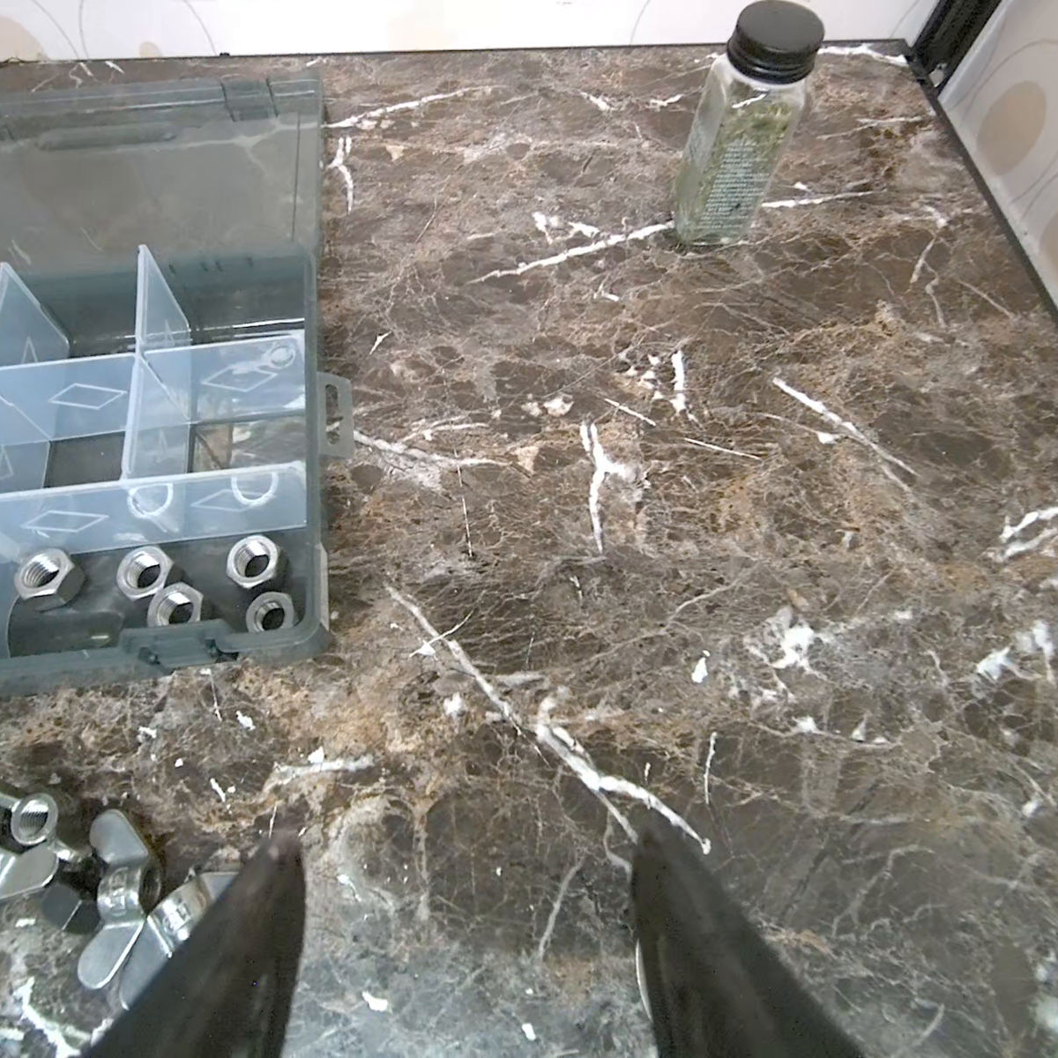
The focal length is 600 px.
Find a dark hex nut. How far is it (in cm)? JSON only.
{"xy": [69, 905], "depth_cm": 21.6}
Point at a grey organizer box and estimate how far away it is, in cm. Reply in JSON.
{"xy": [98, 413], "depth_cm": 29.8}
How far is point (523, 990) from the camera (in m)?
0.22
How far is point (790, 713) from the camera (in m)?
0.26
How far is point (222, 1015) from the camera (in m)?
0.07
